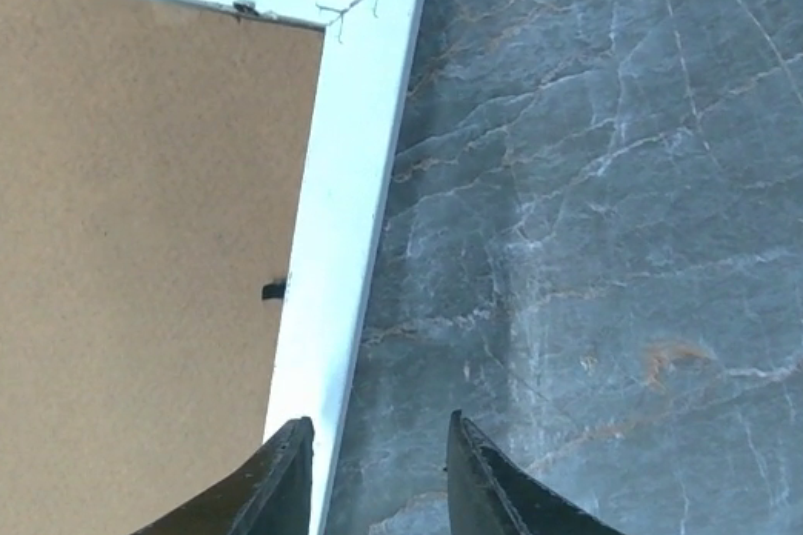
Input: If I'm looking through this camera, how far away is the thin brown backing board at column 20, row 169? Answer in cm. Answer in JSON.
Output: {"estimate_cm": 16.2}
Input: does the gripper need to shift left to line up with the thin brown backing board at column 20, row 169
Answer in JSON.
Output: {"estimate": true}
